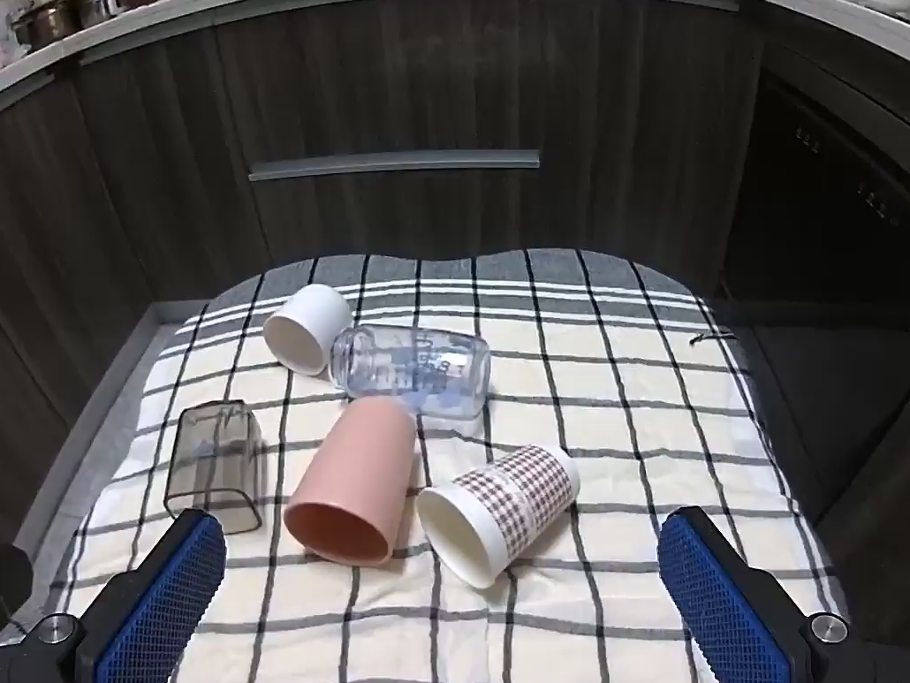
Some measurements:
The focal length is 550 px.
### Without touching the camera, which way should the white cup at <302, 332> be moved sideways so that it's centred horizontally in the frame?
right

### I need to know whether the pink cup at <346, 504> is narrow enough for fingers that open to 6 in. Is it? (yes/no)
yes

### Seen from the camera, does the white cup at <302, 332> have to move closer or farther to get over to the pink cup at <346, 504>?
closer

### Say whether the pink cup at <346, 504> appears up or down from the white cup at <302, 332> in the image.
down

